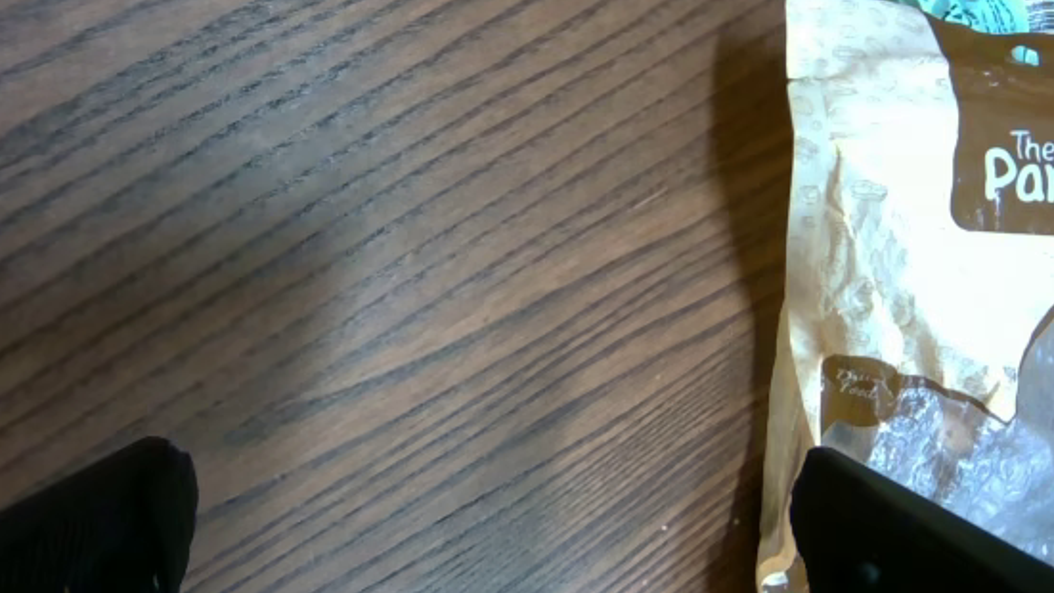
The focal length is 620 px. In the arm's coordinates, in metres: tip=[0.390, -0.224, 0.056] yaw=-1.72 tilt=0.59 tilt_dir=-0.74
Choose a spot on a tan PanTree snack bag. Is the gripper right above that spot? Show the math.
Tan PanTree snack bag: pixel (940, 245)
Going straight down, the gripper lands at: (392, 395)
Offset right in the image ~ 0.135 m
Offset up in the image ~ 0.039 m
Image right, in the arm's axes = (cos(yaw), sin(yaw)) = (cos(-1.72), sin(-1.72)) = (-0.149, -0.989)
Image up, in the arm's axes = (-sin(yaw), cos(yaw)) = (0.989, -0.149)
Move = offset right * image right + offset up * image up = 0.135 * (-0.149, -0.989) + 0.039 * (0.989, -0.149) = (0.018, -0.139) m
New position = tip + move = (0.390, -0.224) + (0.018, -0.139) = (0.408, -0.363) m
Length of the move = sqrt(0.018**2 + (-0.139)**2) = 0.140 m
Lined up (within 0.02 m)? 0.140 >= 0.02, so no
